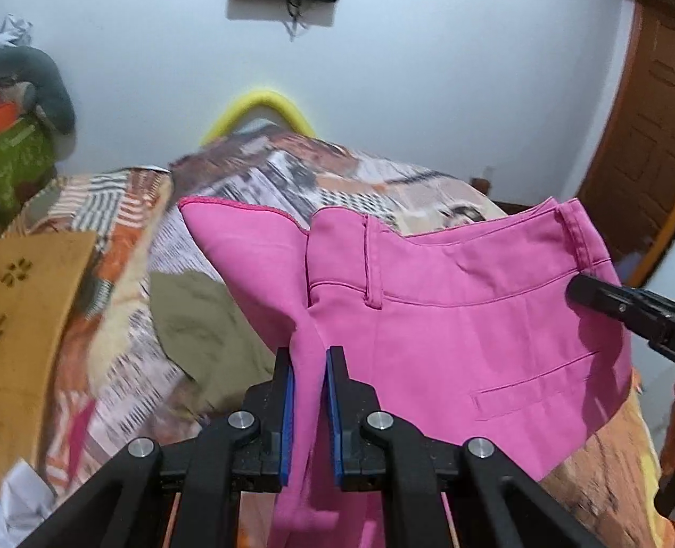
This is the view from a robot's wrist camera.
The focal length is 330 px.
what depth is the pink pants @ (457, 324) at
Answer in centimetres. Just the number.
16.5
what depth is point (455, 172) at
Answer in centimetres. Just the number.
167.4
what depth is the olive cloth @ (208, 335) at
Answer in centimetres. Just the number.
35.7
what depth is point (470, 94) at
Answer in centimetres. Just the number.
134.9
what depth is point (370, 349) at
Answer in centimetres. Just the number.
13.4
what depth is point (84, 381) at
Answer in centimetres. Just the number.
33.7
